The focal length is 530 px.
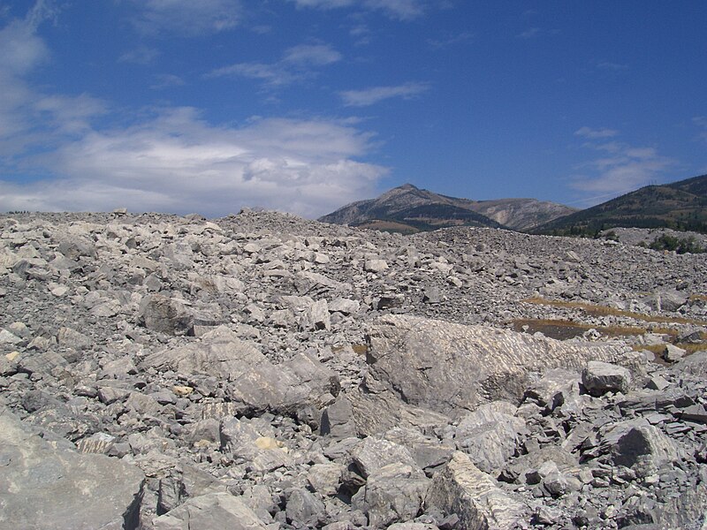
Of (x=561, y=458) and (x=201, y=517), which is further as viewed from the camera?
(x=561, y=458)

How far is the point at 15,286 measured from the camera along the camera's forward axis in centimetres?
1725

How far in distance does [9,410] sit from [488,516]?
840 centimetres

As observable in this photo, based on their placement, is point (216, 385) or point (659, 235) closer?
point (216, 385)

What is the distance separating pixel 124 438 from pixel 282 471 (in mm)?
3162

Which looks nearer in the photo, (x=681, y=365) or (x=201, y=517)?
(x=201, y=517)

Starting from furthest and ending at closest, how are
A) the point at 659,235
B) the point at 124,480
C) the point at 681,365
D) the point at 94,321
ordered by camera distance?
1. the point at 659,235
2. the point at 94,321
3. the point at 681,365
4. the point at 124,480

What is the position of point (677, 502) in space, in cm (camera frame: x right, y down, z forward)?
(332, 243, 548)

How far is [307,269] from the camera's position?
26.2 m

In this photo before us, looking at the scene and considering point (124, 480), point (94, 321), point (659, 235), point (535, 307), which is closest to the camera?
point (124, 480)

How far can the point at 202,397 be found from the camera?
38.5ft

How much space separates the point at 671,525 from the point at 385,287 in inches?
763

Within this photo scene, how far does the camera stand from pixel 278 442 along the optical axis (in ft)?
33.3

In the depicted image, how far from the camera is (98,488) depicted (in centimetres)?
595

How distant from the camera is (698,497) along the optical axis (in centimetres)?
541

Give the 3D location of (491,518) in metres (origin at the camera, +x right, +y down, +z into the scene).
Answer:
(1.53, 2.81, 5.93)

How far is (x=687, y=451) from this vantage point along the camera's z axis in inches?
258

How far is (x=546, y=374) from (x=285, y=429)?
210 inches

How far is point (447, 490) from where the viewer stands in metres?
6.69

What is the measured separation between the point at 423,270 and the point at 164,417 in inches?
733

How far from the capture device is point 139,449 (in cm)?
935

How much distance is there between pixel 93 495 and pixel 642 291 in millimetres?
33040

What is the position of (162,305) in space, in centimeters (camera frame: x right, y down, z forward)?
(-577, 121, 1612)
